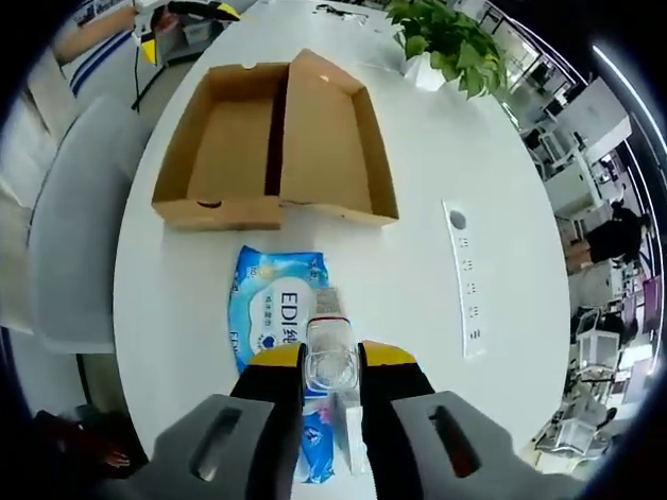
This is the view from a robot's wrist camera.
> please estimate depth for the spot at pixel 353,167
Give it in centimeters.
32.6
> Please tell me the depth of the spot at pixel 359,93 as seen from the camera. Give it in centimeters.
36.4
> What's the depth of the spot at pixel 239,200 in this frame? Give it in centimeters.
20.7
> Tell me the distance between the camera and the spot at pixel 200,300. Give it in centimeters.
25.1
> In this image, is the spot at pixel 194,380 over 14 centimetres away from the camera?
yes
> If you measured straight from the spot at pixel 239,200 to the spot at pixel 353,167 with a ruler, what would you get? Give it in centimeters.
18.9
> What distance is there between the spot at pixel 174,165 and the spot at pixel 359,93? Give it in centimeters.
35.7
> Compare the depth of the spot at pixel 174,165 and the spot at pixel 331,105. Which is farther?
spot at pixel 331,105
